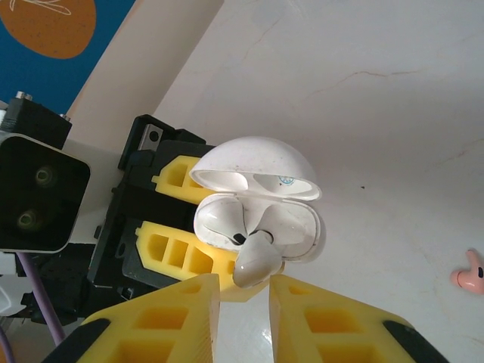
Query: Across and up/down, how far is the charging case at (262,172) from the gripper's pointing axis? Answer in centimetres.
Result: 0.5 cm to the right, 3.3 cm up
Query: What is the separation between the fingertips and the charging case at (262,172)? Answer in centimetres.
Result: around 3.7 cm
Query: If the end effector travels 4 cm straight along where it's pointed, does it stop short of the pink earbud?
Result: yes
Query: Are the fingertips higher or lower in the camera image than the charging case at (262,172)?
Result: lower
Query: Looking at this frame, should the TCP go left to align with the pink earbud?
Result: no
